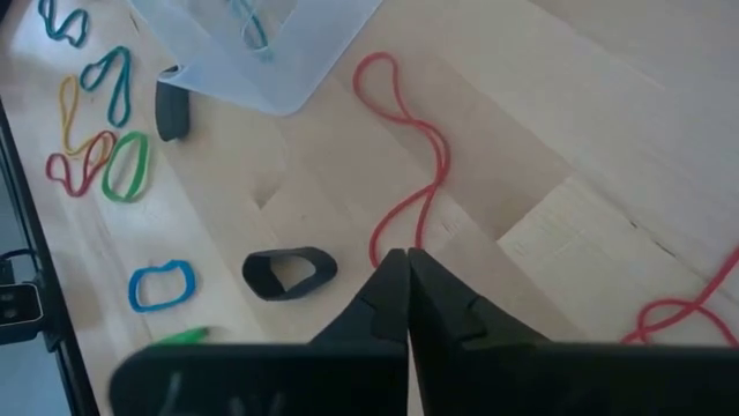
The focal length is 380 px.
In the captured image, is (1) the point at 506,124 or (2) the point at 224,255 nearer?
(1) the point at 506,124

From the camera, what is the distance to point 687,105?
0.146m

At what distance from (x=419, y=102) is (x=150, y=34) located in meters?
0.278

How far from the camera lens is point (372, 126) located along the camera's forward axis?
0.213 metres

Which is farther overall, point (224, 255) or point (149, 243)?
point (149, 243)

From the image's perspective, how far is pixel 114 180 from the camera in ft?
1.093

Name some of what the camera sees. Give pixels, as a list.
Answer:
- black band (289,272)
- long red band (443,157)

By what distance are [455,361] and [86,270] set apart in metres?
0.387

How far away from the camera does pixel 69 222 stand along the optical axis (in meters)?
0.363

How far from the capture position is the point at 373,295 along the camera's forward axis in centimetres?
7.5

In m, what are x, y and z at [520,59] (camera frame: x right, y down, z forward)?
(0.073, -0.071, 0.179)

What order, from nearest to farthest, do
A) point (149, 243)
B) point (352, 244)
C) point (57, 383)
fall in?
point (352, 244)
point (149, 243)
point (57, 383)

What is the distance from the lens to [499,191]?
0.578 ft

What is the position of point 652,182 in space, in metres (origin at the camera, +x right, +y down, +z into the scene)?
(0.114, -0.010, 0.148)

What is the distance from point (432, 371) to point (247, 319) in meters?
0.188

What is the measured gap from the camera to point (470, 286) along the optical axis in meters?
0.177

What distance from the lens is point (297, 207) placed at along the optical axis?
0.760 feet

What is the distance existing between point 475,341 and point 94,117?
1.419ft
